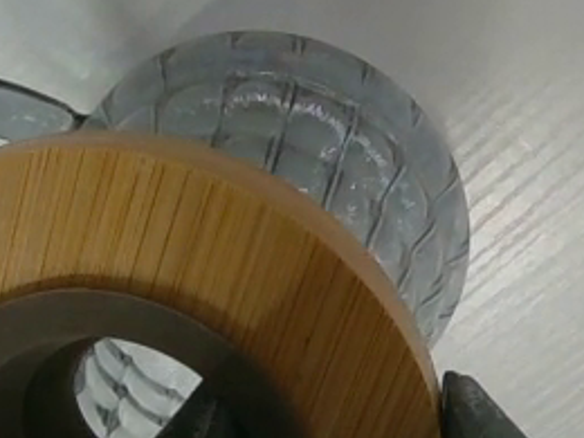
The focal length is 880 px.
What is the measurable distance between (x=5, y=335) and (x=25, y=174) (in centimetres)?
2.5

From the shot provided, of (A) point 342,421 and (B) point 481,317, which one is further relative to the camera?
(B) point 481,317

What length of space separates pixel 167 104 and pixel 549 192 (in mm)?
108

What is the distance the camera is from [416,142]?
235 mm

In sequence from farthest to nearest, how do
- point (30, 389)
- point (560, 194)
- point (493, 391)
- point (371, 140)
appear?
point (493, 391) → point (560, 194) → point (371, 140) → point (30, 389)

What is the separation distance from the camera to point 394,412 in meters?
0.12

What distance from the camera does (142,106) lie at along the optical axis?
223 millimetres

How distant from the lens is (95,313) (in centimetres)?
12.7

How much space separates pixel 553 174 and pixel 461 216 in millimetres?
28

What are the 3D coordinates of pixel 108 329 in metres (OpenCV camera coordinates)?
(-0.026, 0.016, 0.128)

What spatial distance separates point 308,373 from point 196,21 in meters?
0.14

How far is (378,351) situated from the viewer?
12.3 cm

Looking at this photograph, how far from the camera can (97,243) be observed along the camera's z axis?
125 millimetres

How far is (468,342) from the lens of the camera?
0.862ft

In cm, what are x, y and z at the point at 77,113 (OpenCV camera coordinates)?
(-5.6, -2.7, 24.0)

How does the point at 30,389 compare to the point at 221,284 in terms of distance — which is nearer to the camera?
the point at 221,284

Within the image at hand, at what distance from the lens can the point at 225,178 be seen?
0.12m

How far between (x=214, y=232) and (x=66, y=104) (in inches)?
5.71

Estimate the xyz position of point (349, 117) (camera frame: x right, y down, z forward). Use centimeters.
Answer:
(1.5, -2.5, 22.3)

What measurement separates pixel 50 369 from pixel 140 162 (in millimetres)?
48

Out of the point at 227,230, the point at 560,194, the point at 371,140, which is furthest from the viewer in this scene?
the point at 560,194

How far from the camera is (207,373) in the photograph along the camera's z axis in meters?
0.13

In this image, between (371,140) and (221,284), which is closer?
(221,284)
